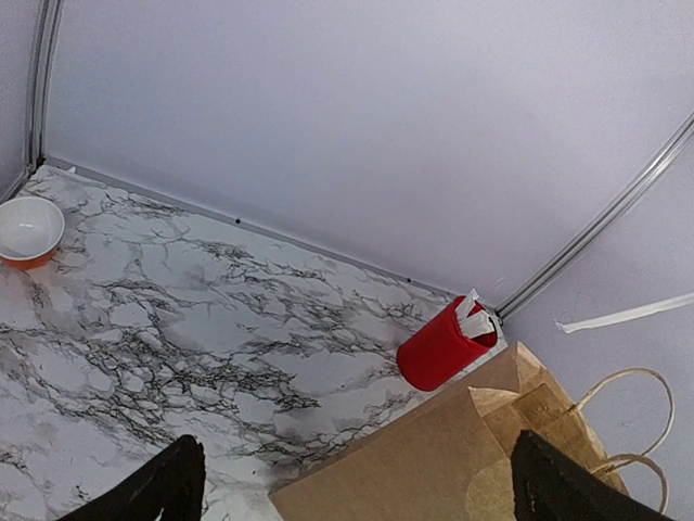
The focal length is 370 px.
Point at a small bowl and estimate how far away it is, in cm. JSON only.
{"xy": [35, 246], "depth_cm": 37.4}
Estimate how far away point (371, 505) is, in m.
0.258
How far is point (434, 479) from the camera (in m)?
0.216
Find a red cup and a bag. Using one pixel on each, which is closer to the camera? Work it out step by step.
Red cup: pixel (437, 353), depth: about 57.1 cm
Bag: pixel (437, 464), depth: about 21.5 cm
Depths: 21.5 < 57.1
Answer: bag
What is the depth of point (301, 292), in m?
0.628
